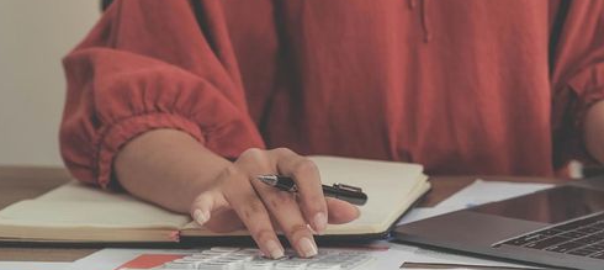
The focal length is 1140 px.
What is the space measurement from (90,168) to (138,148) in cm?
8

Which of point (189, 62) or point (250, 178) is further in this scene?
point (189, 62)

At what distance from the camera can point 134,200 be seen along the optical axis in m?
1.11

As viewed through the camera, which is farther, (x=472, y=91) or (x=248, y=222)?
(x=472, y=91)

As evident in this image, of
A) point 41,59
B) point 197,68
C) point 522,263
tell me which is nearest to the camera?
point 522,263

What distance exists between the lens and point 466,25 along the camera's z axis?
131 centimetres

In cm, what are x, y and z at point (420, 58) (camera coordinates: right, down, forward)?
(14, -9, 132)

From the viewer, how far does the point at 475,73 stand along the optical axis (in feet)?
4.34

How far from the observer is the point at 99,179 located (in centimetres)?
113

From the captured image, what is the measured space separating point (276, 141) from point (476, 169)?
0.80 ft

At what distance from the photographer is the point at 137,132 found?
1.11 metres

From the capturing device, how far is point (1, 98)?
3.61 metres

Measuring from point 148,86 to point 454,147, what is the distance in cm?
40

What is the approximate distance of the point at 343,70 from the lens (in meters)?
1.31

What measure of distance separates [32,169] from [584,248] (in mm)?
758

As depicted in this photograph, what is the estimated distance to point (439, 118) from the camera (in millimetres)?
1336

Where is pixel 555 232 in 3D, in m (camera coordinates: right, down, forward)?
(0.21, 0.08, 0.92)

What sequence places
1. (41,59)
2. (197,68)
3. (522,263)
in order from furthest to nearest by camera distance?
(41,59), (197,68), (522,263)

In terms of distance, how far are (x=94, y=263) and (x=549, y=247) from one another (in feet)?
1.16

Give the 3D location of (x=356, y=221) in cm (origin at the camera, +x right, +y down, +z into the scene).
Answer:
(4, 7, 92)

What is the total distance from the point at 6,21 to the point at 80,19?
0.23 m

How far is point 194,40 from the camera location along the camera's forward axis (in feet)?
3.94
